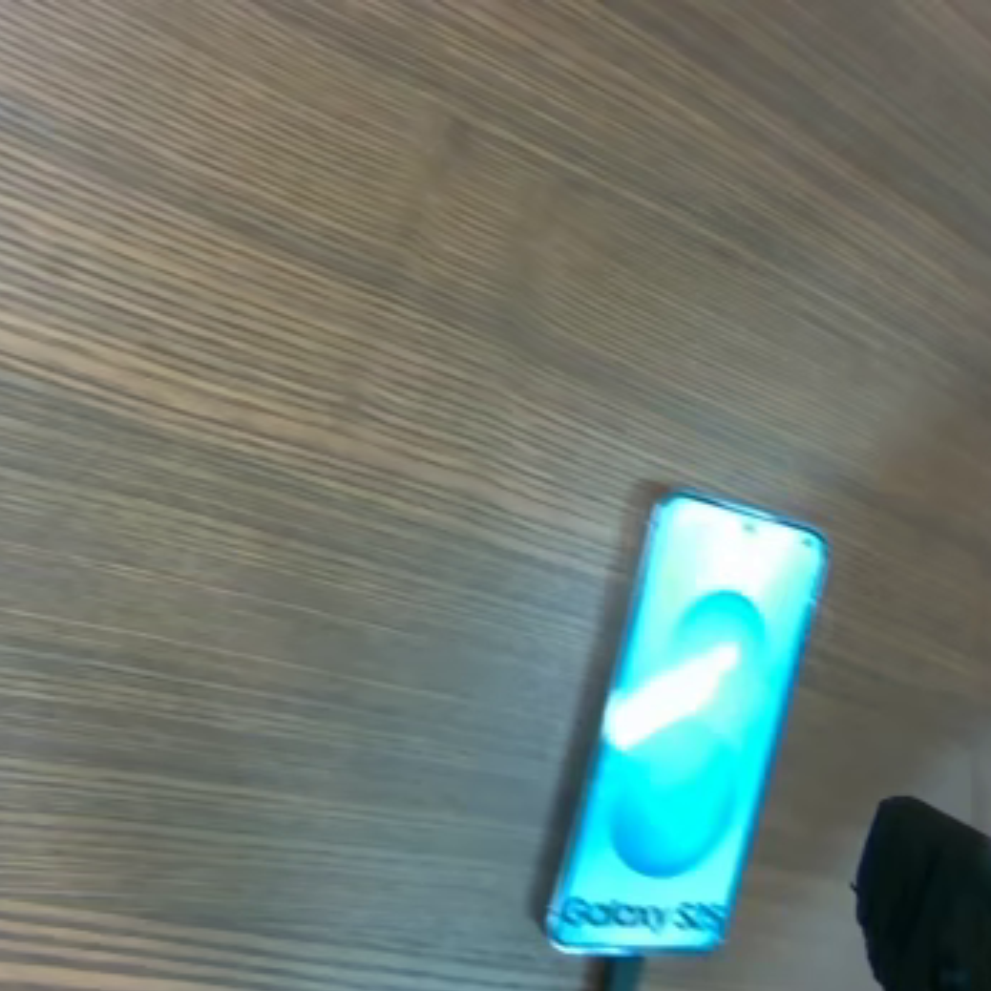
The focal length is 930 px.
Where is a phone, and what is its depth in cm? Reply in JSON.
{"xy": [728, 568], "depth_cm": 28.9}
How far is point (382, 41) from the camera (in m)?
0.232
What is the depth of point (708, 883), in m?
0.301
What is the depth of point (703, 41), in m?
0.272
